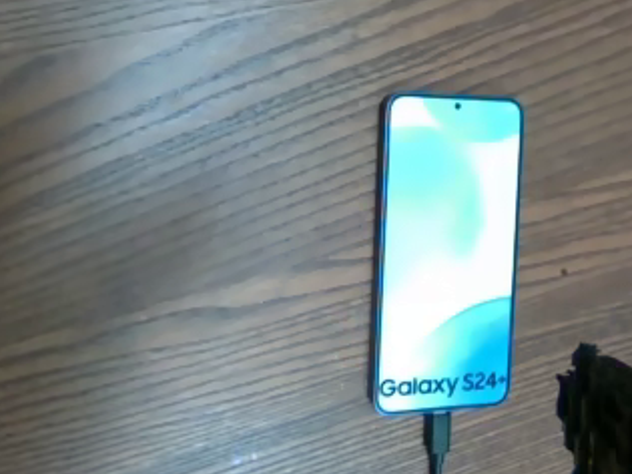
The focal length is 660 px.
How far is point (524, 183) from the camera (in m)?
0.343
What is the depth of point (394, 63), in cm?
32.1
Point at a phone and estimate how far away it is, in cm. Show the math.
Location: (452, 133)
Endpoints: (440, 411), (453, 98)
Span in the image = √((453 − 440)² + (411 − 98)²) = 313 px
True span ≈ 15.6 cm
Distance from the camera = focal length × true span ÷ span in the image = 660 × 15.6 ÷ 313 = 32.9 cm
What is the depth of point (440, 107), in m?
0.319
